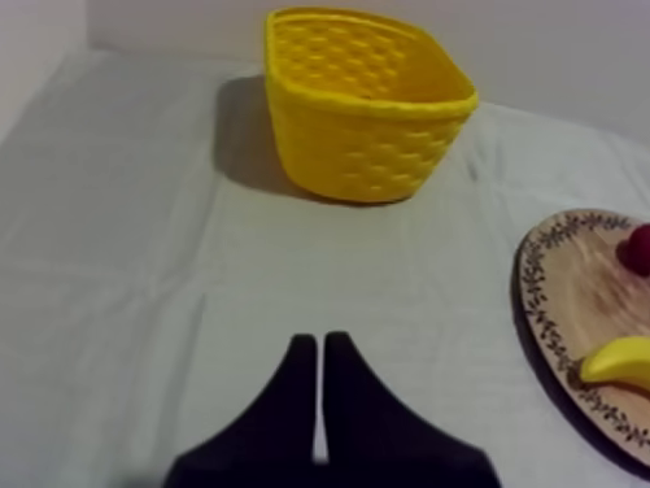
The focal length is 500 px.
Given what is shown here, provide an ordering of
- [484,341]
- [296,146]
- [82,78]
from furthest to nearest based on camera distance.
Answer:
[82,78] > [296,146] > [484,341]

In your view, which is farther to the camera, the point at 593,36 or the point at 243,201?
the point at 593,36

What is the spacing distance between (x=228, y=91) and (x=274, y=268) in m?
0.301

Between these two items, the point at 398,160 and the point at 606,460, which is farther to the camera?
the point at 398,160

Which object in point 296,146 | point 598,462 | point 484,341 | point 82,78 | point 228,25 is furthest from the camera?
point 228,25

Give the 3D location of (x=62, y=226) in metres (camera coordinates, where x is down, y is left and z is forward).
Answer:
(-0.016, 0.226, 0.392)

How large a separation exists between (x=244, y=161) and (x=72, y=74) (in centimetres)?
31.6

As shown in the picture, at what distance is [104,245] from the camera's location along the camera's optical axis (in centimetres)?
38.4

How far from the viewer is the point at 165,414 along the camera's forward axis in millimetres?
289

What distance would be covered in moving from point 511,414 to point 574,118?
0.547 metres

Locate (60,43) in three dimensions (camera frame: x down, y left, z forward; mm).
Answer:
(-275, 358, 575)

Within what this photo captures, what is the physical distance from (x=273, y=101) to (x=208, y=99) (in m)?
0.197

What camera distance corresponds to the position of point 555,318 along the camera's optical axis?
0.390m

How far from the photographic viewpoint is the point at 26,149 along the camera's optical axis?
461mm

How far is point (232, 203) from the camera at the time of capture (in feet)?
1.462

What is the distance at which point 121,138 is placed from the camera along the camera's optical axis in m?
0.494

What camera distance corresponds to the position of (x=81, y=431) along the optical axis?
10.56 inches

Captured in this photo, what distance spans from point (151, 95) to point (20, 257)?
11.36 inches

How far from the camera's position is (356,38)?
0.570m

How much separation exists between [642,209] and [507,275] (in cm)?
29.5

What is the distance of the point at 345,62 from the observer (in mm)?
587

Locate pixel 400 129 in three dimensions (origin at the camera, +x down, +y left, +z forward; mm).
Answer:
(-94, -62, 400)
